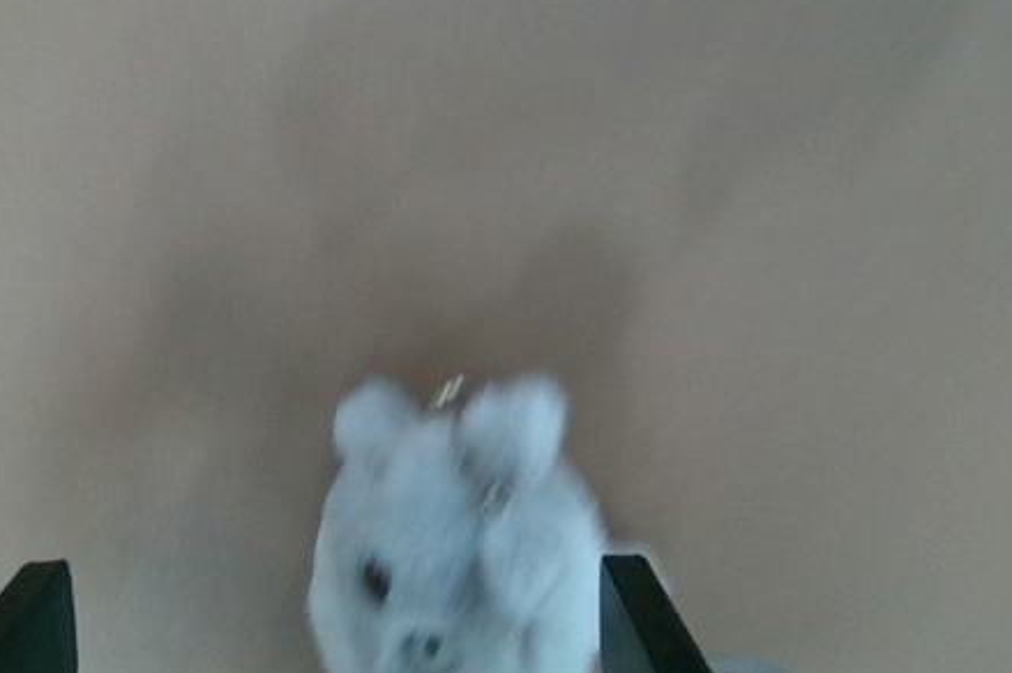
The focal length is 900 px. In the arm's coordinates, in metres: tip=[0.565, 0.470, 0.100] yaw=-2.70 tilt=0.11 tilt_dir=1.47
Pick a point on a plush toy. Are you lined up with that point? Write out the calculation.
Plush toy: pixel (462, 545)
Going straight down, the gripper lands at: (372, 398)
Gap right in the picture ≈ 0.024 m
Gap up in the picture ≈ -0.024 m
Picture right, in the arm's axes = (cos(yaw), sin(yaw)) = (cos(-2.70), sin(-2.70)) = (-0.904, -0.427)
Picture up, in the arm's axes = (-sin(yaw), cos(yaw)) = (0.427, -0.904)
Move = gap right × picture right + gap up × picture up = 0.024 × (-0.904, -0.427) + (-0.024) × (0.427, -0.904) = (-0.032, 0.011) m
Target = tip + move = (0.565, 0.470) + (-0.032, 0.011) = (0.533, 0.481) m
Distance to move = √((-0.032)² + 0.011²) = 0.034 m
Lined up (within 0.02 m)? 0.034 ≥ 0.02, so no
